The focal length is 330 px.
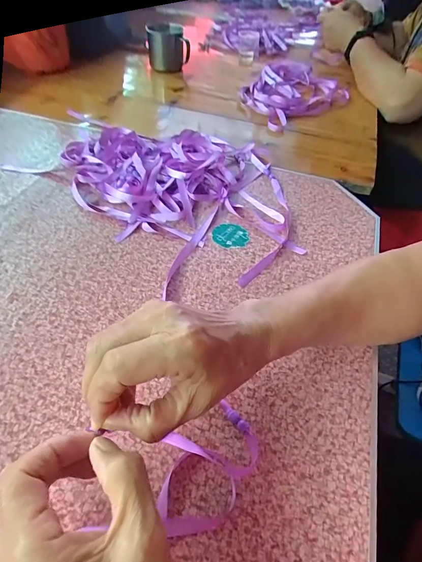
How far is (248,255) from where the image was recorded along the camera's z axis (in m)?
0.402

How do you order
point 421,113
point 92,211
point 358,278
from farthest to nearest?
point 421,113, point 92,211, point 358,278

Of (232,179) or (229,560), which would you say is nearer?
(229,560)

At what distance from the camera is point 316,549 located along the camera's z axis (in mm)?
226

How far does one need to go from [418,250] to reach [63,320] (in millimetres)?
347

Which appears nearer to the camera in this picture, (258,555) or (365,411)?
(258,555)

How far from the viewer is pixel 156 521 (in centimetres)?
16.3

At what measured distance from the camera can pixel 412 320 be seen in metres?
0.302

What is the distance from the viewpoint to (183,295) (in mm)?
359

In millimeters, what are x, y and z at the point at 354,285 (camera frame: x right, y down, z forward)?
(125, 4, 292)

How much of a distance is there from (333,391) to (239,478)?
111 mm

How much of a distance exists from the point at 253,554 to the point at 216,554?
25 millimetres

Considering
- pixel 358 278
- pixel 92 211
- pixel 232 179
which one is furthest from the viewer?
pixel 232 179

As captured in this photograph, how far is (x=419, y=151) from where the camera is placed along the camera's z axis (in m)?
0.785

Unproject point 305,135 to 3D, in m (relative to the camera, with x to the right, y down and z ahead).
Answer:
(0.169, -0.259, 0.599)

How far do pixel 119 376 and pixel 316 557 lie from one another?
18.3 centimetres

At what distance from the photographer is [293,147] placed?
583mm

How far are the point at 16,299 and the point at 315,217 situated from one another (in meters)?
0.374

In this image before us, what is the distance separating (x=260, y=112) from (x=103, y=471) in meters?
0.681

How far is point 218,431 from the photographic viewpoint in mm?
273

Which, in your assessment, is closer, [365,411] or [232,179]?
[365,411]

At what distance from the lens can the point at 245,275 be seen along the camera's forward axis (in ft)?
1.240

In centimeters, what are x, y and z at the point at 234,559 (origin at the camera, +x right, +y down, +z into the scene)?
(1.6, 18.4, 22.2)
